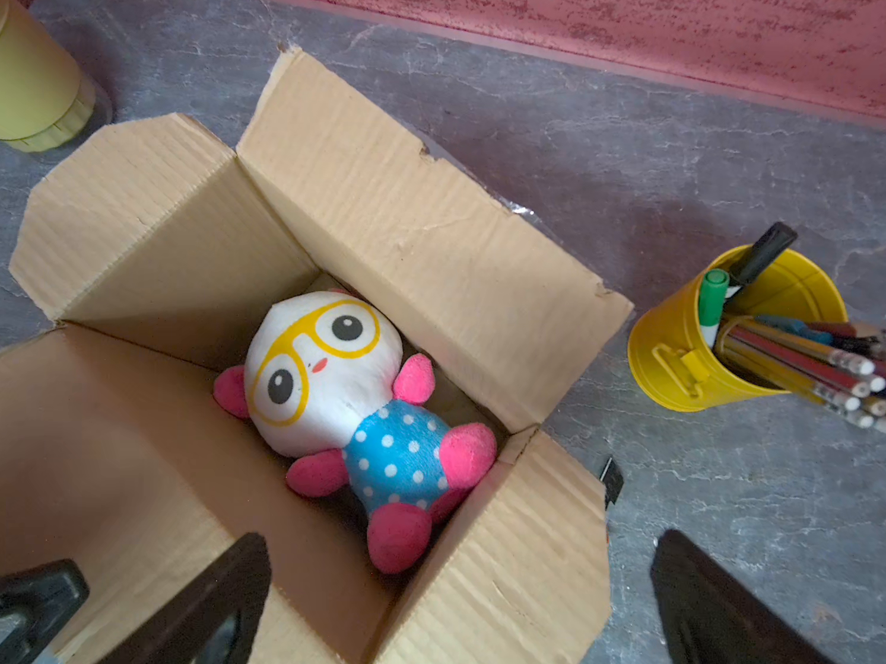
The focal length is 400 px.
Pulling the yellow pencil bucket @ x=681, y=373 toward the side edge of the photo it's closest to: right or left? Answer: right
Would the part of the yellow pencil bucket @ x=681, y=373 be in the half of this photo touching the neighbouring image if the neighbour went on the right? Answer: yes
